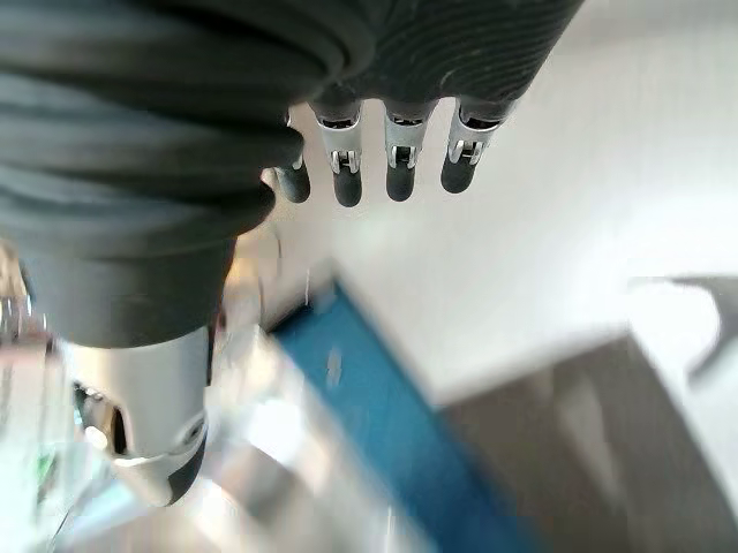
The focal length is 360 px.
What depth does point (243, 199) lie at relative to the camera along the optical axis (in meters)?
0.070

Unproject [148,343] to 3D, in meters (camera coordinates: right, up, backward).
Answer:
(-0.046, -0.011, -0.083)

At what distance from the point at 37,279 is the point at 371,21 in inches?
3.05

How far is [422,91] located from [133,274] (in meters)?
0.076

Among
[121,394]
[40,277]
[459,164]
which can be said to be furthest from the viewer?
[459,164]

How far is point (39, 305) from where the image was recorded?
75 mm

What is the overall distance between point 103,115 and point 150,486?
14.9 cm

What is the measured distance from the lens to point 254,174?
0.225 feet

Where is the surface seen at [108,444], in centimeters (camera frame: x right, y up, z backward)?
(-8.5, -5.2, -12.8)

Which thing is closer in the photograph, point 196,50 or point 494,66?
point 196,50

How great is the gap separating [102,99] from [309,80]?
31 mm

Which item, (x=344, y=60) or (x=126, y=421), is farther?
(x=126, y=421)

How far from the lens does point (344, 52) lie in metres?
0.062

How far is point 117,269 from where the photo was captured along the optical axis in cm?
6.7

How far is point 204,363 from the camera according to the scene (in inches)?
4.90

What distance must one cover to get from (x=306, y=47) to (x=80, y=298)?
62mm

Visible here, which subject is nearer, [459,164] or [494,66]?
[494,66]

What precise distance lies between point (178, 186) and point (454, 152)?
12.2 centimetres

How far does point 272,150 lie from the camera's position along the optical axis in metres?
0.066

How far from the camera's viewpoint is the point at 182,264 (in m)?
0.071

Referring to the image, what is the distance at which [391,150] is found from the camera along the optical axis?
6.29 inches

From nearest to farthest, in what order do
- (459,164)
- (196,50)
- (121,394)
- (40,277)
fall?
1. (196,50)
2. (40,277)
3. (121,394)
4. (459,164)

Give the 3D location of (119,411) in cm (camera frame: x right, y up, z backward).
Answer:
(-7.7, -3.9, -12.1)
